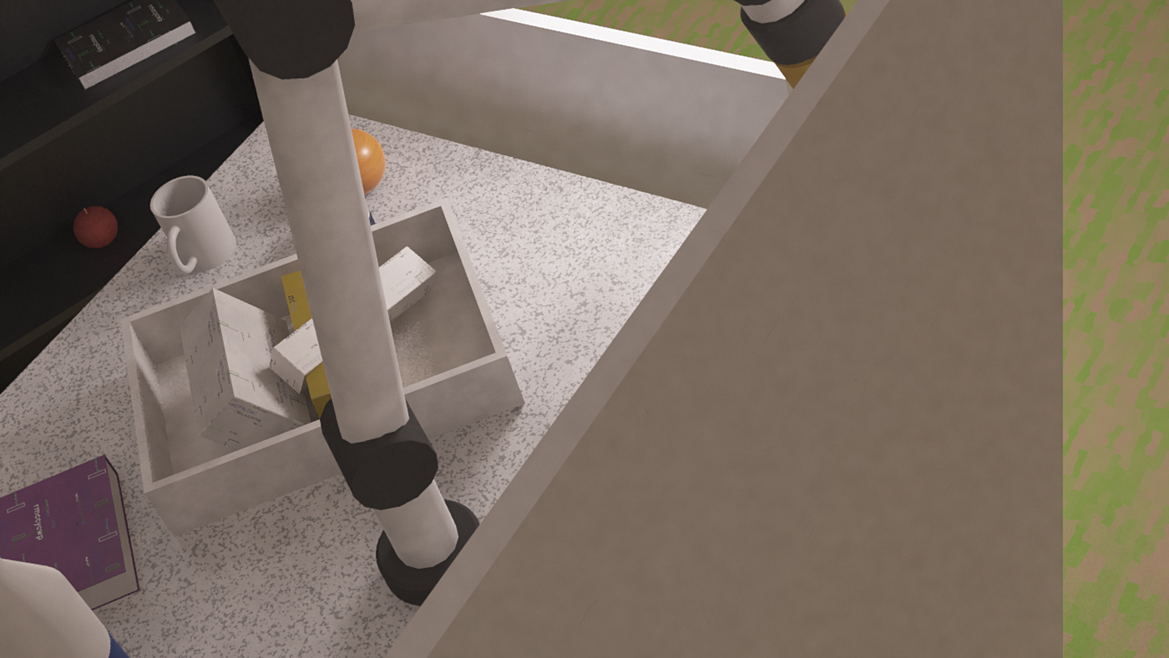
Tell me how far into the scene the spot at pixel x=756, y=640 sits, measured from the camera.
(A) 2.19 metres
(B) 0.60 metres
(C) 1.15 metres
=> C
Tell me the distance from the viewpoint to the mug at pixel x=192, y=225.
(A) 2.65 metres
(B) 1.86 metres
(C) 5.39 metres
(D) 3.78 metres
=> B
Tell me how far into the scene the box at pixel x=238, y=373 sits, measured from the camera.
(A) 1.62 metres
(B) 3.49 metres
(C) 0.76 metres
=> A
